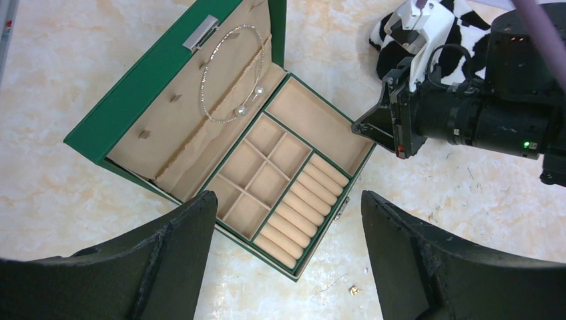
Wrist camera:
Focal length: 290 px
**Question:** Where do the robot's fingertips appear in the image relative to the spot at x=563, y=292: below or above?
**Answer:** Above.

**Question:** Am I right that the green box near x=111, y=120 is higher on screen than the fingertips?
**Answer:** Yes.

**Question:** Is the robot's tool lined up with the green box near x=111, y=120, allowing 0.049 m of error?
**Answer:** No.

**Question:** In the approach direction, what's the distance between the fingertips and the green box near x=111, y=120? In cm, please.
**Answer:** 5.9 cm.

